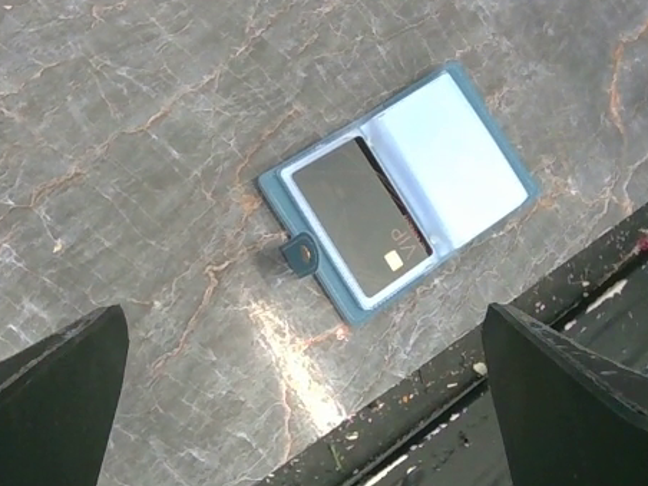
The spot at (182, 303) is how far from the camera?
33.3 cm
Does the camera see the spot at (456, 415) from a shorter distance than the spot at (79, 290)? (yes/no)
no
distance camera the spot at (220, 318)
33.8 cm
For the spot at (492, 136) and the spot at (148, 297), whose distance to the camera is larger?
the spot at (492, 136)
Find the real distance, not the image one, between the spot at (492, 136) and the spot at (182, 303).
21.9 cm
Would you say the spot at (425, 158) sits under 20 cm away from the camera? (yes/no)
no
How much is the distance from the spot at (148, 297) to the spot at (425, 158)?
18.5 cm
